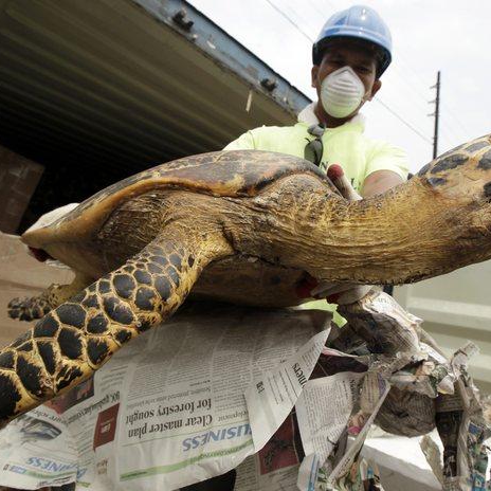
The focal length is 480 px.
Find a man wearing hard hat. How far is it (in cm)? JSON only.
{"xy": [341, 105], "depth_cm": 150.4}
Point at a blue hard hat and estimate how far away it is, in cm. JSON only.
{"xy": [357, 30], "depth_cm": 153.8}
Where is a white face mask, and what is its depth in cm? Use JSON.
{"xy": [342, 92], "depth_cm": 148.2}
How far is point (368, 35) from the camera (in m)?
1.533
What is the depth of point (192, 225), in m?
0.948
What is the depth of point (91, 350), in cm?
77.6
